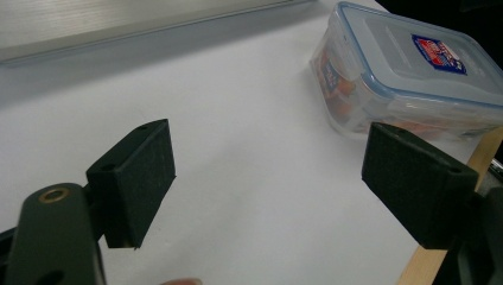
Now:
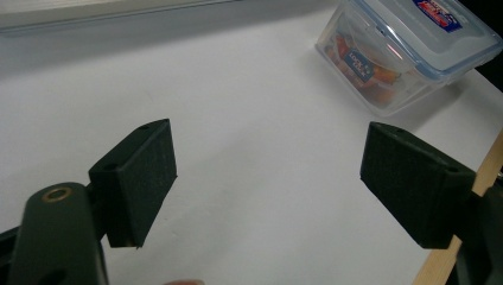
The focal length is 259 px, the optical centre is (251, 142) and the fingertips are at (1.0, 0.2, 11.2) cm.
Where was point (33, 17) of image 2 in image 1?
[33, 48]
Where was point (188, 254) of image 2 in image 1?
[182, 259]
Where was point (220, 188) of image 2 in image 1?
[213, 195]
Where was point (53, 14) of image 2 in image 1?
[51, 44]
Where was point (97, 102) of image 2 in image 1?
[93, 122]
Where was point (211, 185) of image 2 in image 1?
[205, 193]
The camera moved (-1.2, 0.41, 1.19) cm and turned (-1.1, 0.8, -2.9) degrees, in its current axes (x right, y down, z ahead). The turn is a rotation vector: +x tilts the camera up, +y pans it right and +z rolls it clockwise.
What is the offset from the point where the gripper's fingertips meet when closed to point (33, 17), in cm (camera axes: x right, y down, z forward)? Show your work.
Same point in image 1: (33, 48)
Lens distortion: small
Corrected for the turn = (33, 48) rotated by (1.1, -0.8, 2.9) degrees = (30, 30)
Shift in y = 30 - 17 = 13 px
Pixels from centre = 30 - 142 = -112 px
Depth = (focal length * move down - pixels from centre * move ahead) / shift = (259 * 0.41 - (-112) * 1.19) / 13 = (106.19 - (-133.28)) / 13 = 239.47 / 13 = 18.4 cm
Right of the camera ~ -15.7 cm
Down from the camera ~ -9.0 cm
From the fingertips = (right, down, depth) - fingertips = (-15.7, -9.0, 18.4) - (1.0, 0.2, 11.2) = (-16.7, -9.2, 7.2) cm
Would the fingertips close on that exact spot? no
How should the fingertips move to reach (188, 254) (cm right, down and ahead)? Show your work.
Same point in image 1: (182, 259)
Lens distortion: small
Corrected for the turn = (182, 259) rotated by (1.1, -0.8, 2.9) degrees = (173, 250)
Shift in x = 173 - 188 = -15 px
Pixels from centre = 173 - 251 = -78 px
Depth = (focal length * move right - pixels from centre * move ahead) / shift = (259 * (-1.2) - (-78) * 1.19) / (-15) = (-310.8 - (-92.82)) / (-15) = -217.98 / (-15) = 14.5 cm
Right of the camera = (x - centre x) * depth / focal length = (188 - 251) * 14.5 / 259 = -3.5 cm
Down from the camera = (y - centre y) * depth / focal length = (254 - 142) * 14.5 / 259 = 6.3 cm
From the fingertips = (right, down, depth) - fingertips = (-3.5, 6.3, 14.5) - (1.0, 0.2, 11.2) = (-4.5, 6.1, 3.3) cm
Would the fingertips close on that exact spot? no
